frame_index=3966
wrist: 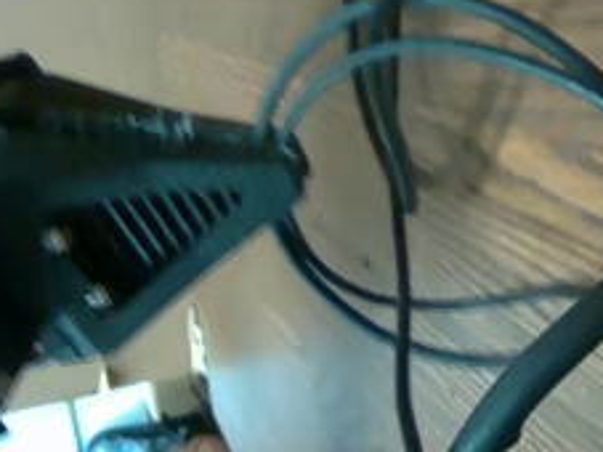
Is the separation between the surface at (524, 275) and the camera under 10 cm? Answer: no
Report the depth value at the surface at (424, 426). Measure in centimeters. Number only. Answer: 33.4
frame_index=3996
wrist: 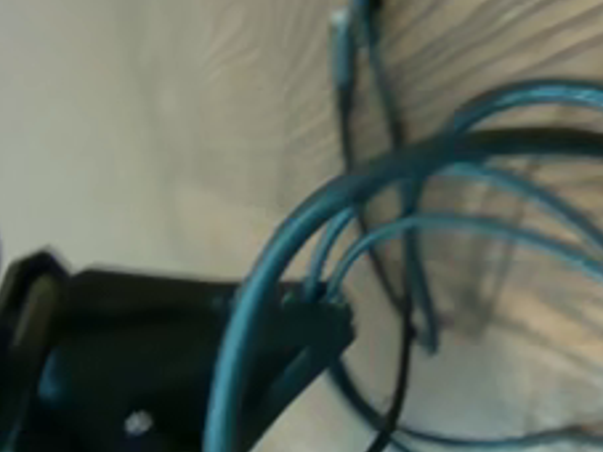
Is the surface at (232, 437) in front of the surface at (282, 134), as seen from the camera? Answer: yes
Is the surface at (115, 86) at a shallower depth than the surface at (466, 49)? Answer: no
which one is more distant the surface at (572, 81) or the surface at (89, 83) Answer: surface at (89, 83)
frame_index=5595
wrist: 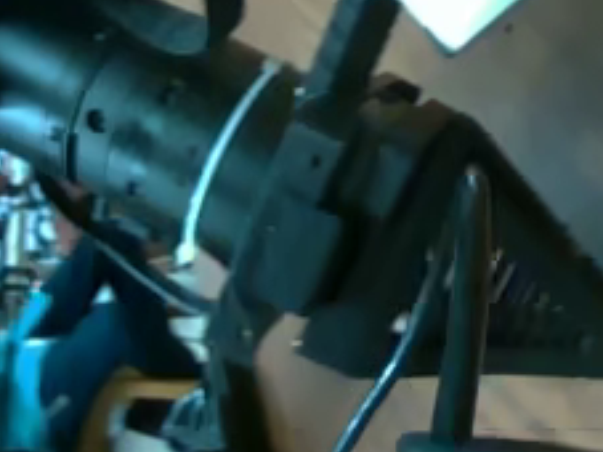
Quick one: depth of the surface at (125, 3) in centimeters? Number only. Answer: 23.3
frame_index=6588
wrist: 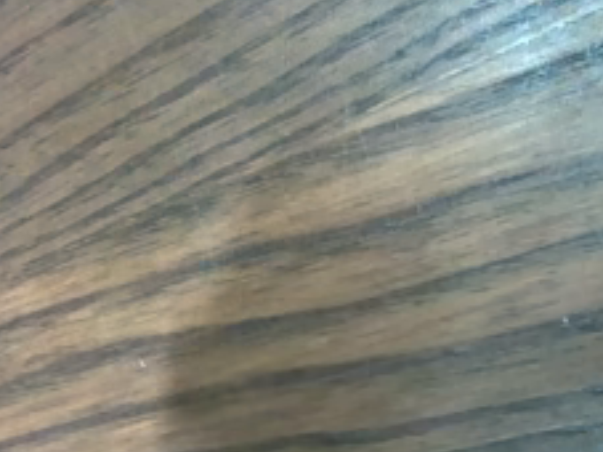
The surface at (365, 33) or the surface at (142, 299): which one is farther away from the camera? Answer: surface at (142, 299)
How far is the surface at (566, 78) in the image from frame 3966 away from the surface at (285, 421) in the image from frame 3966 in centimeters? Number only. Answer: 44.4
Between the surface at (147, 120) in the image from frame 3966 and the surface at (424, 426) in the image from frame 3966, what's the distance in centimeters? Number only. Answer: 17.2
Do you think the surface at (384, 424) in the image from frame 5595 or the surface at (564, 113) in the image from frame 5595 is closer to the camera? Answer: surface at (564, 113) in the image from frame 5595
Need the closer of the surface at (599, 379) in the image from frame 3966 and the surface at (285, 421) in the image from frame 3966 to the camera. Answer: surface at (599, 379) in the image from frame 3966
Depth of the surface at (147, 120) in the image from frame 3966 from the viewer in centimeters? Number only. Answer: 23.0
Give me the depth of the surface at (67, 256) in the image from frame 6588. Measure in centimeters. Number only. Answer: 13.0
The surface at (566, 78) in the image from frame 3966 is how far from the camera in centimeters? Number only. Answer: 19.0
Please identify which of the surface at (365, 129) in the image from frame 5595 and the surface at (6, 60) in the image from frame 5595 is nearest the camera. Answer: surface at (365, 129) in the image from frame 5595
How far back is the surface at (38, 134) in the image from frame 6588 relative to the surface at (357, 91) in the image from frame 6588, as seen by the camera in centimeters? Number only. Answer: 2.4
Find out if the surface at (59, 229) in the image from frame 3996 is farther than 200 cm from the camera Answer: no
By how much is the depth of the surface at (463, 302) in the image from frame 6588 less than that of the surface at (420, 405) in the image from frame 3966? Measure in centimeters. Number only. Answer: 23.1
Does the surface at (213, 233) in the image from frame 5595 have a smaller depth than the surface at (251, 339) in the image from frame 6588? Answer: no
